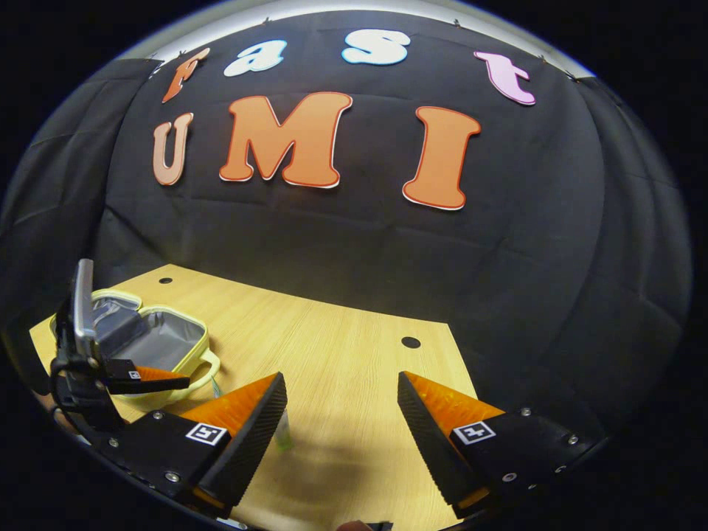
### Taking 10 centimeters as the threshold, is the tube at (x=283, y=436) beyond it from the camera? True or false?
true

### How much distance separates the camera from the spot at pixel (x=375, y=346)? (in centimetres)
53.7 centimeters

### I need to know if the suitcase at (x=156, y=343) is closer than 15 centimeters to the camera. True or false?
false

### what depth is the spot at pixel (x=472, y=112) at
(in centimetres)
41.4 centimeters

